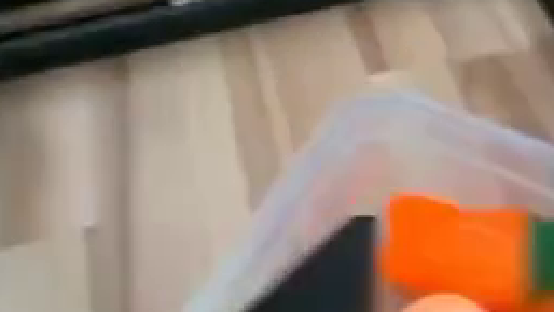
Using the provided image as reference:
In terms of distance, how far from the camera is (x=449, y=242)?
0.861ft

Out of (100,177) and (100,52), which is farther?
(100,52)

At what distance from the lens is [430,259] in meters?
0.262

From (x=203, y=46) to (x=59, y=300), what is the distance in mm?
151

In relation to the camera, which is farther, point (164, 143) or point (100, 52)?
point (100, 52)

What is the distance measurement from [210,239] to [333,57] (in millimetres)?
119

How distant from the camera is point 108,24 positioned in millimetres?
389

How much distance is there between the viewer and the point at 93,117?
0.373 metres

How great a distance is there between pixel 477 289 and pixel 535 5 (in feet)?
0.649

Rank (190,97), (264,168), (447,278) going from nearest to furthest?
1. (447,278)
2. (264,168)
3. (190,97)

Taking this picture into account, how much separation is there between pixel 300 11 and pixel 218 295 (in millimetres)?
206

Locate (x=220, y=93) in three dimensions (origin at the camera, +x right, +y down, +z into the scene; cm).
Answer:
(-2.6, -3.2, 37.0)

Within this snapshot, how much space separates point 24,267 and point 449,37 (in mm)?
233

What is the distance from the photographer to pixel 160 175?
346 mm

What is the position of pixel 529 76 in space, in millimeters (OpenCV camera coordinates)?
(132, -42, 347)

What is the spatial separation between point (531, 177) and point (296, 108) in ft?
0.454

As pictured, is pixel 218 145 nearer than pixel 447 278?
No

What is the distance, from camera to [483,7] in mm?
380

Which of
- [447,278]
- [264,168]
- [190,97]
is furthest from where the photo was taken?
[190,97]

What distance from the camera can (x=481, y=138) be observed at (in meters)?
0.258

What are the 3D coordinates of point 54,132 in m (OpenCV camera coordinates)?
(-0.105, -0.012, 0.370)

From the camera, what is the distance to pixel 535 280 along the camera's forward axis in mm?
244

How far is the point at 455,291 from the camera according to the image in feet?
0.836
